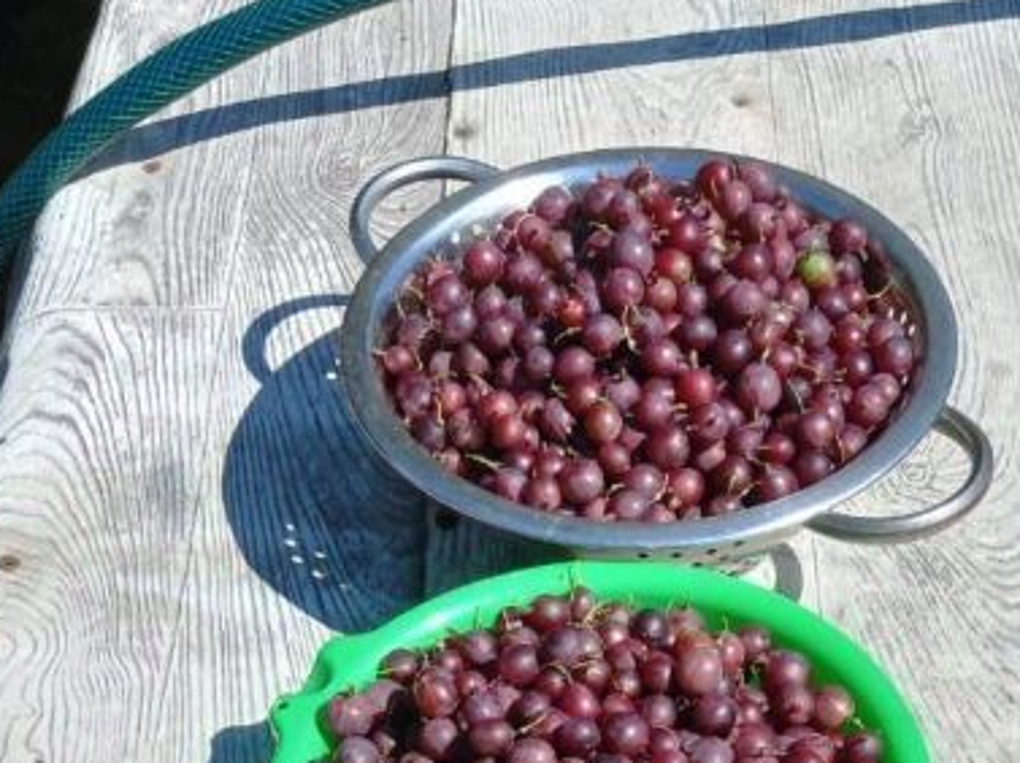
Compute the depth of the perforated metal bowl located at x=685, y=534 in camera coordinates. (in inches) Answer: 38.0 in
